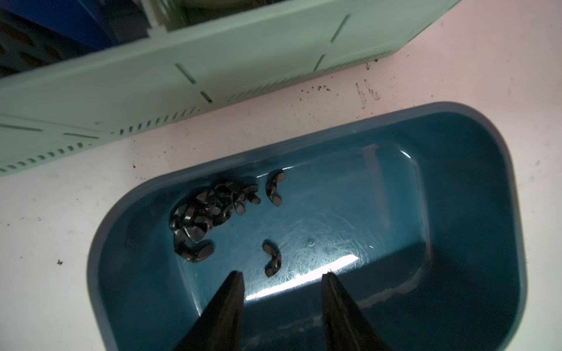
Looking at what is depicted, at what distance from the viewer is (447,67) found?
7.07 inches

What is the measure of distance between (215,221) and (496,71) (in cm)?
28.8

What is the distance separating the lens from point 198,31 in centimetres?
7.1

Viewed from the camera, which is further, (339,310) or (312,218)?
(312,218)

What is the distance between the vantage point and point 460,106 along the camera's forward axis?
0.367 ft

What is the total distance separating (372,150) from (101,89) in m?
0.181

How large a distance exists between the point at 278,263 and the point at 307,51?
0.493 feet

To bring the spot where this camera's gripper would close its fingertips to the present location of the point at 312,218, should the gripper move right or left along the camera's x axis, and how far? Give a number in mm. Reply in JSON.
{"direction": "right", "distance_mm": 26}

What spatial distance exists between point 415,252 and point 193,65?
0.226 m

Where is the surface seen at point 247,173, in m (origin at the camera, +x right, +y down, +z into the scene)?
(-0.028, 0.001, 0.157)

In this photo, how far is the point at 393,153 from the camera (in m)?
0.177

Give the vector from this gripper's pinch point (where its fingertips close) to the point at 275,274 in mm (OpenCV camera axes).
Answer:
(-6, 33, 77)

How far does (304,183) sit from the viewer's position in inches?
6.65

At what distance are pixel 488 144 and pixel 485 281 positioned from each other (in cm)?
9.9

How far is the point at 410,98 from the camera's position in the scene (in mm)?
177

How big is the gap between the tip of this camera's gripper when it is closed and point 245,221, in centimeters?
7.8

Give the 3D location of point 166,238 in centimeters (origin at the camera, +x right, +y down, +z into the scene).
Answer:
(-8.9, 4.8, 15.2)

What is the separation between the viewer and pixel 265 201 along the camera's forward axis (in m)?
0.166

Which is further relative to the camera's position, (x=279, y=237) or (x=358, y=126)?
(x=279, y=237)

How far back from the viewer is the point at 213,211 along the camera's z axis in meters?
0.156

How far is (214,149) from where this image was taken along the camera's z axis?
0.160m

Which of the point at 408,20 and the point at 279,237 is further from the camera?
the point at 279,237

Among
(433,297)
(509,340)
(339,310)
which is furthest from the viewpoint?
(433,297)

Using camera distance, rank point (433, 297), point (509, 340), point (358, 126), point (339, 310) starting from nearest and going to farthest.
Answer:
point (339, 310) < point (358, 126) < point (509, 340) < point (433, 297)

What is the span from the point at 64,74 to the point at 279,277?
0.570ft

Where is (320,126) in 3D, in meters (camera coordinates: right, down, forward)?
(0.033, -0.037, 0.169)

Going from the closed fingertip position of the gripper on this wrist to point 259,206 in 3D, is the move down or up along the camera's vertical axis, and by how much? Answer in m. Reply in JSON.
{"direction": "up", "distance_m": 0.024}
